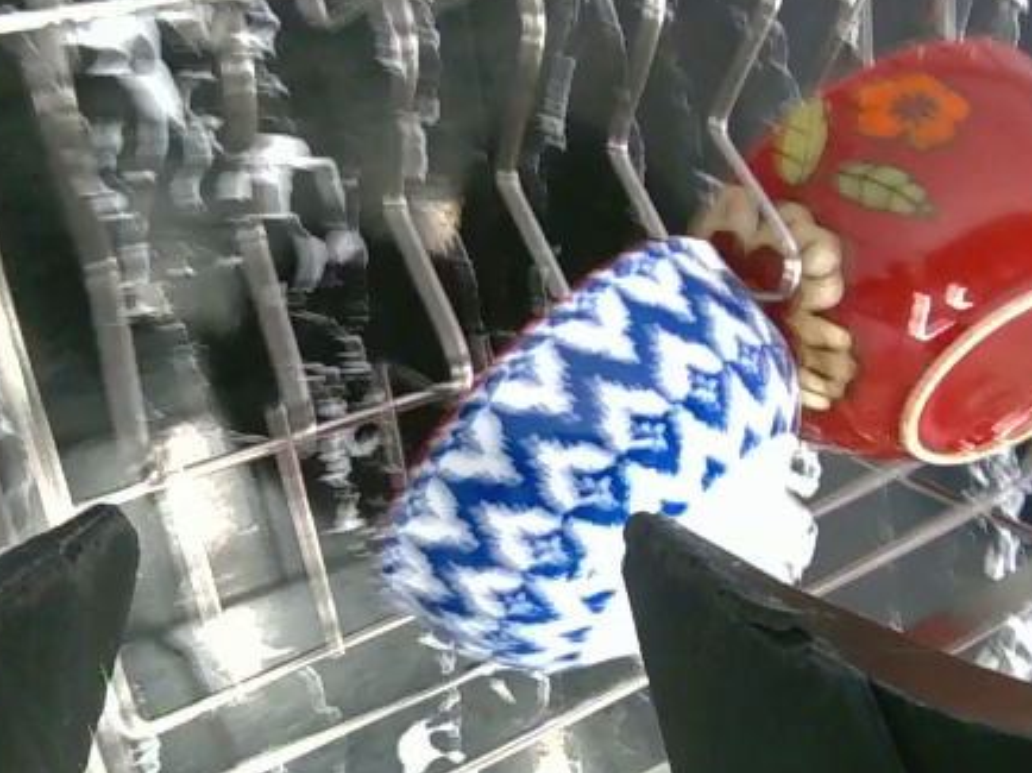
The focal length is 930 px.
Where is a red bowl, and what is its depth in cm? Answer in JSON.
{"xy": [954, 248], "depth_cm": 20.7}
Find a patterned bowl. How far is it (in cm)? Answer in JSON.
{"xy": [598, 455], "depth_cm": 17.5}
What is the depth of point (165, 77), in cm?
23.6
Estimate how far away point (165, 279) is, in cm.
24.5
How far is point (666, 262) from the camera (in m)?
0.192
